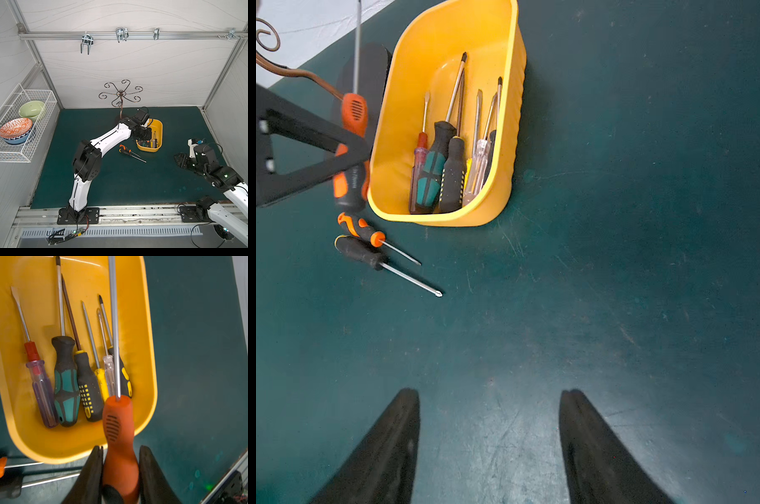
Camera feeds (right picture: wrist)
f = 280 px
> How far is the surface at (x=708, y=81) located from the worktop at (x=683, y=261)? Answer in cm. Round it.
Around 16 centimetres.
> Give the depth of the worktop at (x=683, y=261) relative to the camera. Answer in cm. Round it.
Around 25 centimetres.
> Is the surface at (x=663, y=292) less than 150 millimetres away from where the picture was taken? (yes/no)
No.
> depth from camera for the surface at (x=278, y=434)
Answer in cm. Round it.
Around 35 centimetres.
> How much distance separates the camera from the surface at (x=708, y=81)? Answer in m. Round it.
Around 0.28 metres.
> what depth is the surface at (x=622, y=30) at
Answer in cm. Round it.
Around 32 centimetres.
